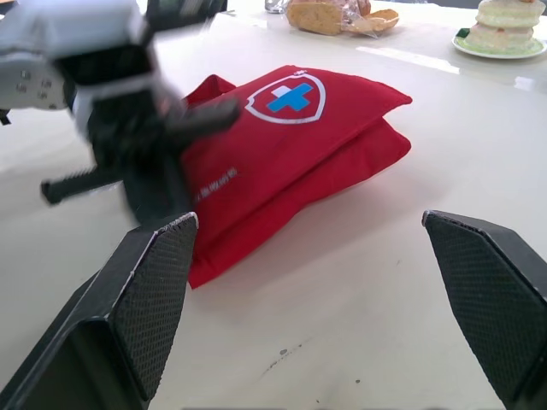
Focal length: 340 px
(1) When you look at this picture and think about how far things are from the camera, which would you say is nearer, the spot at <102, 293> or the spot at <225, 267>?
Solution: spot at <102, 293>
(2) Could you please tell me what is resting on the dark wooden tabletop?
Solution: The tabletop is actually white rather than dark wood, and a red fabric pouch is resting on it.
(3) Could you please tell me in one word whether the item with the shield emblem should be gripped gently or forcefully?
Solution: Gently
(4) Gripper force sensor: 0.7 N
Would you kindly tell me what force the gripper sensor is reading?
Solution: The gripper force sensor is reading 0.7 N.
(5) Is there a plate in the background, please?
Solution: Yes, there is.
